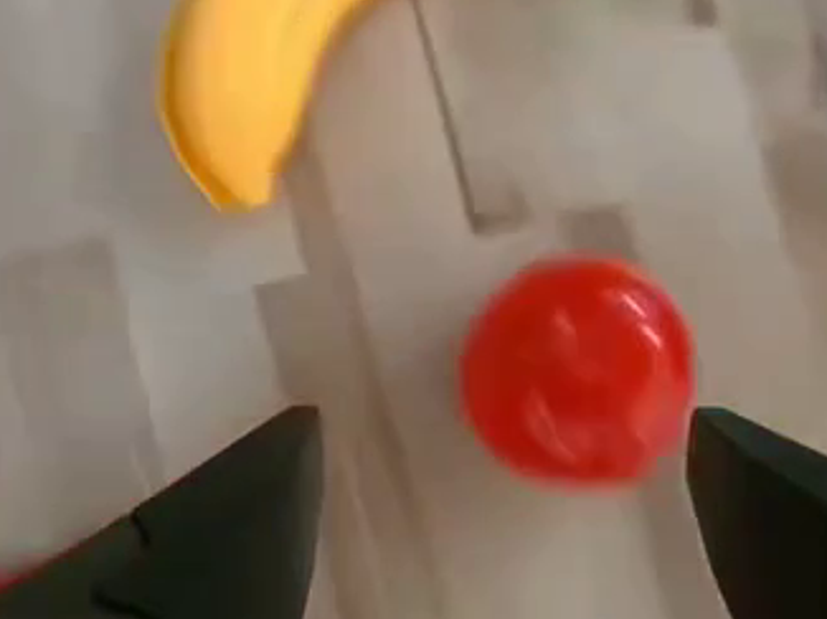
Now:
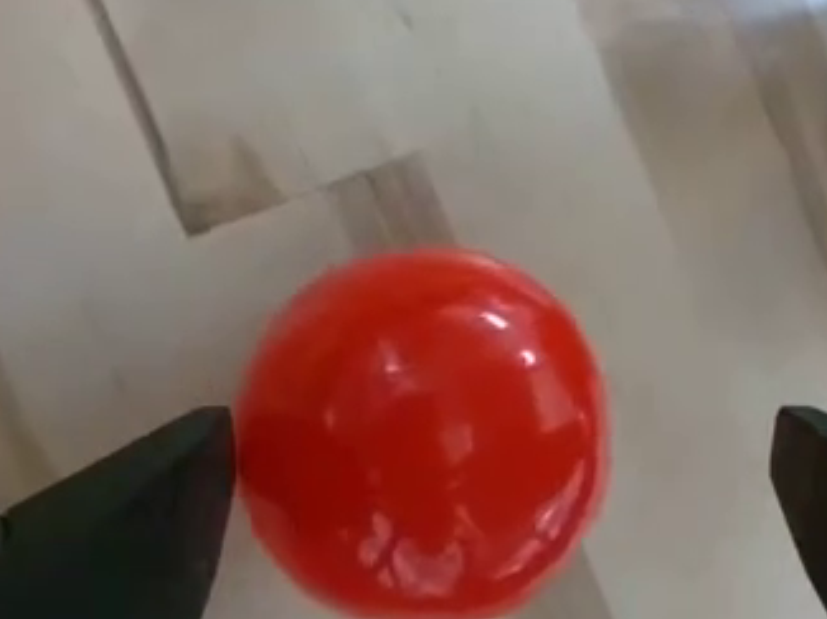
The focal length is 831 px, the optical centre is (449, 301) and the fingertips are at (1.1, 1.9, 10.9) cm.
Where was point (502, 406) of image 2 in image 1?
[625, 357]
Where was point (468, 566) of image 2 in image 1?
[591, 450]
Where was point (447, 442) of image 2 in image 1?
[589, 373]
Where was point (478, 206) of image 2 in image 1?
[663, 248]
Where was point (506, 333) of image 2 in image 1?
[636, 312]
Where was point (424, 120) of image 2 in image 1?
[632, 185]
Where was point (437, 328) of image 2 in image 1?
[594, 303]
